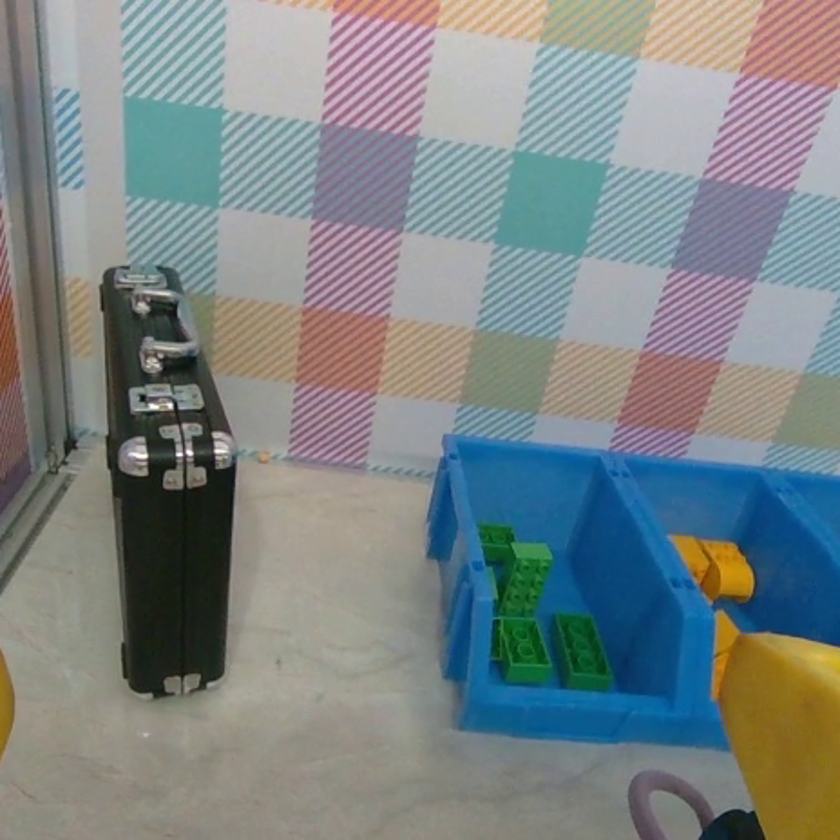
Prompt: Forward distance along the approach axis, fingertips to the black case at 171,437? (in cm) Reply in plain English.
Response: Looking down the gripper's axis, the fingertips are behind the black case at 171,437 by 27.5 cm.

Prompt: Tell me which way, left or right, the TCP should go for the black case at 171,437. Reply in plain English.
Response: The side of the gripper that the black case at 171,437 is on is the left.

